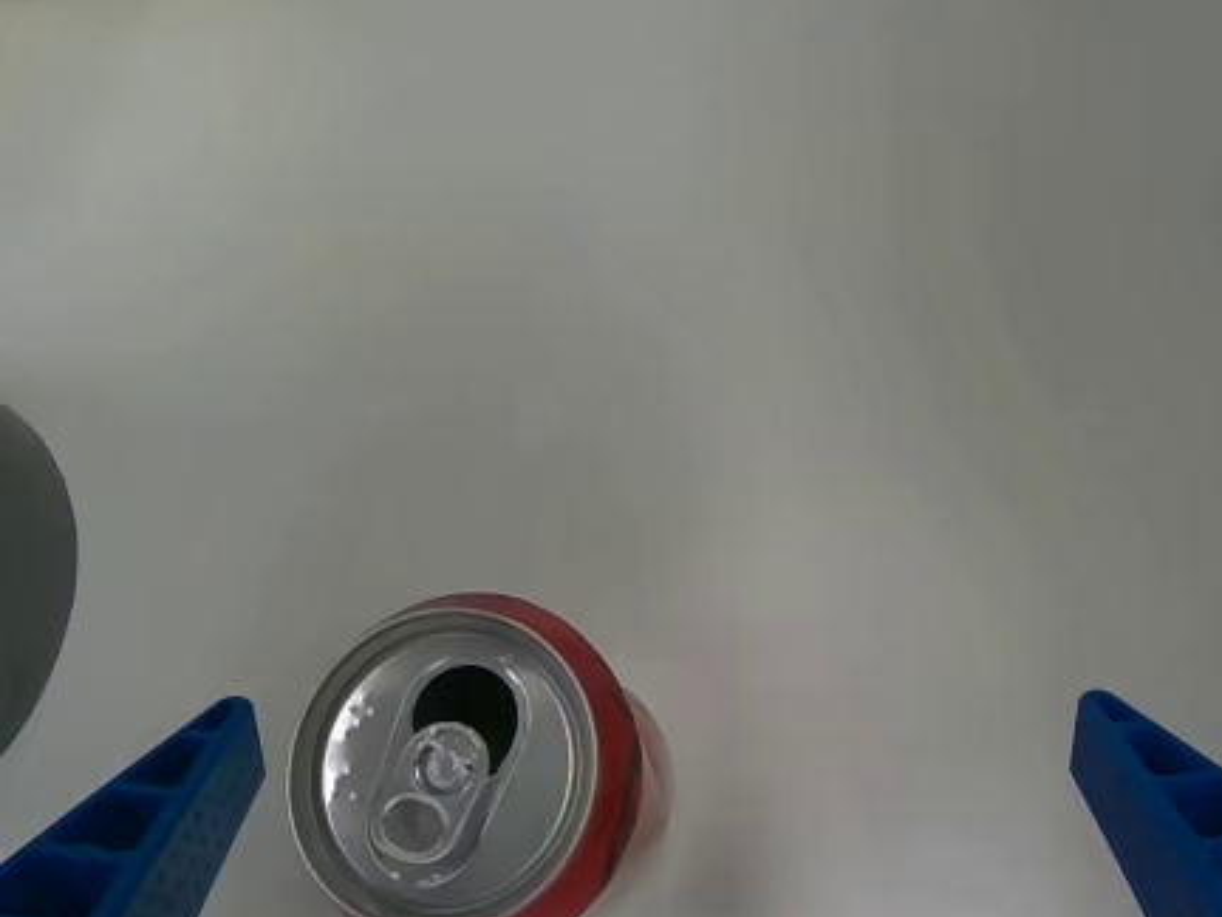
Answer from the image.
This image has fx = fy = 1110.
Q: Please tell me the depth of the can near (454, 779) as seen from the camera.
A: Close to 19.2 centimetres.
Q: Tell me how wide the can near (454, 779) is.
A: I'd estimate 6.1 centimetres.
